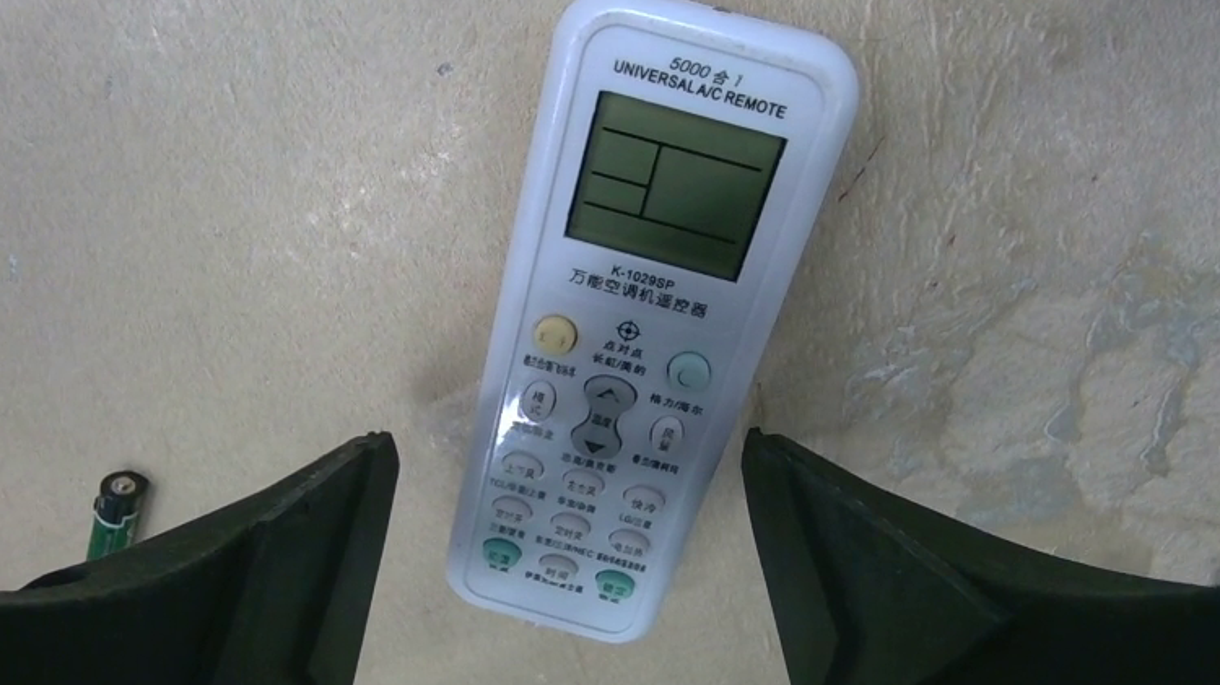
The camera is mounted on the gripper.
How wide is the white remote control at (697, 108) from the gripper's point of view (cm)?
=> That'd be about 4.8cm.
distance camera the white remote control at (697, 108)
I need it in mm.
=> It's roughly 111mm from the lens.
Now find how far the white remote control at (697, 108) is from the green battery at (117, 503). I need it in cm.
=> That's roughly 17.1cm.
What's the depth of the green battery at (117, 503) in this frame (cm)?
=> The camera is 17.8cm from the green battery at (117, 503).
